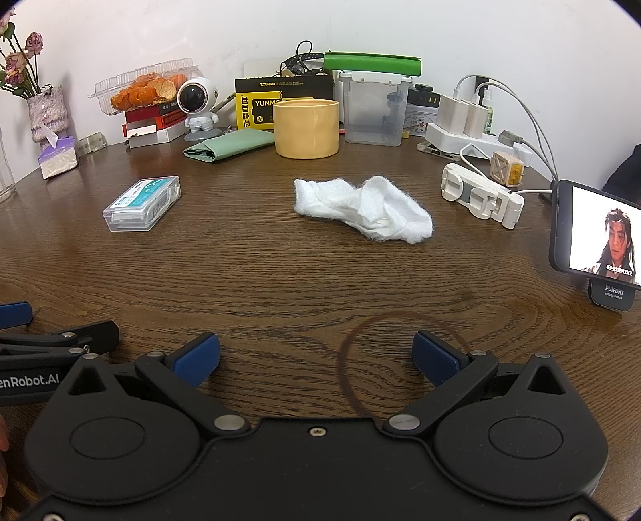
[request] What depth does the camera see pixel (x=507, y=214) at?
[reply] 0.250 metres.
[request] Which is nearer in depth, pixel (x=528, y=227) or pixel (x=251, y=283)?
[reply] Pixel (x=251, y=283).
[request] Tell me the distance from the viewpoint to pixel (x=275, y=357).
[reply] 0.152 metres.
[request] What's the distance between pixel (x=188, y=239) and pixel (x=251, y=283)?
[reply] 0.089 metres.
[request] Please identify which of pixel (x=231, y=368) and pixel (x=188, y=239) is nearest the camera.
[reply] Pixel (x=231, y=368).
